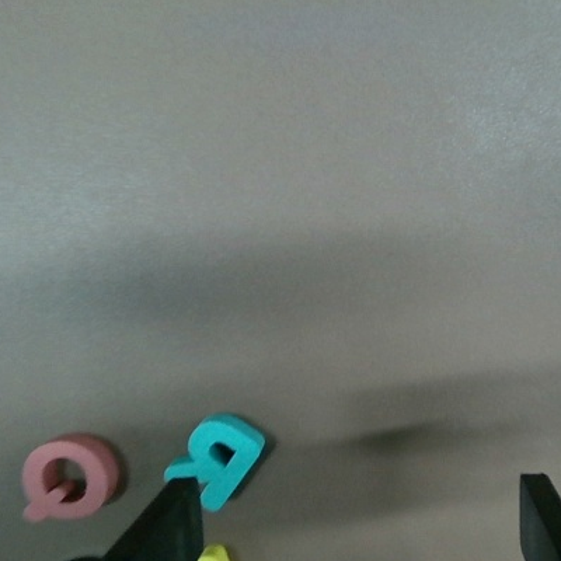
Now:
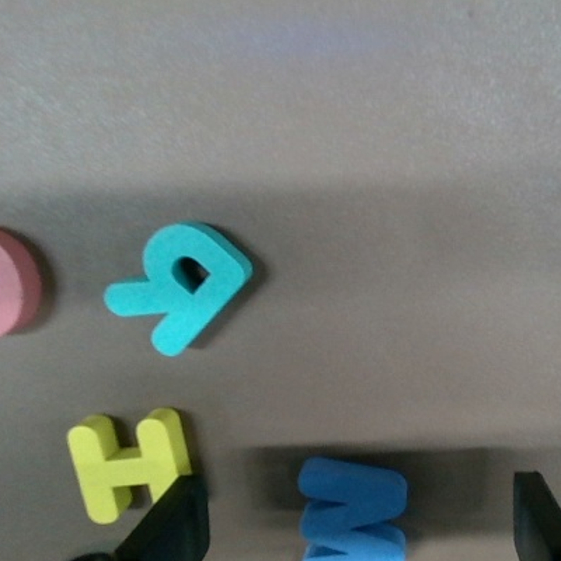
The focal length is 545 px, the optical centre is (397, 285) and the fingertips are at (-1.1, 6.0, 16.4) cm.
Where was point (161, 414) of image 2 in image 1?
[212, 550]
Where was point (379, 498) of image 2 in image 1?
out of view
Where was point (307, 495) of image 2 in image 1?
out of view
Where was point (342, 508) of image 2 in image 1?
out of view
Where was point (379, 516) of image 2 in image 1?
out of view
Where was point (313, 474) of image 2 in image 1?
out of view
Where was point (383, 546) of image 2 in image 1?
out of view
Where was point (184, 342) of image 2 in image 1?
[223, 500]
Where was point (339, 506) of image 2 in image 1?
out of view
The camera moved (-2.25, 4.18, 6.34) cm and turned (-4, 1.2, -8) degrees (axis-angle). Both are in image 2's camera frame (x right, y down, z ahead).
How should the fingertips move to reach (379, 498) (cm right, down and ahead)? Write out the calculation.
Match in image 1: out of view, so can't triangulate
Depth by eye ≈ 15.6 cm
Right of the camera = (x - centre x) · depth / focal length = (379 - 397) · 15.6 / 545 = -0.5 cm
Down from the camera = (y - centre y) · depth / focal length = (498 - 285) · 15.6 / 545 = 6.1 cm
From the fingertips = (right, down, depth) - fingertips = (-0.5, 6.1, 15.6) - (-1.1, 6.0, 16.4) = (0.6, 0.1, -0.8) cm
Between the fingers? yes
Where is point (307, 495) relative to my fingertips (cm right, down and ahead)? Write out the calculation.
Match in image 1: out of view, so can't triangulate
Depth by eye ≈ 15.7 cm
Right of the camera = (x - centre x) · depth / focal length = (307 - 397) · 15.7 / 545 = -2.6 cm
Down from the camera = (y - centre y) · depth / focal length = (495 - 285) · 15.7 / 545 = 6.0 cm
From the fingertips = (right, down, depth) - fingertips = (-2.6, 6.0, 15.7) - (-1.1, 6.0, 16.4) = (-1.5, 0.0, -0.7) cm
Between the fingers? yes
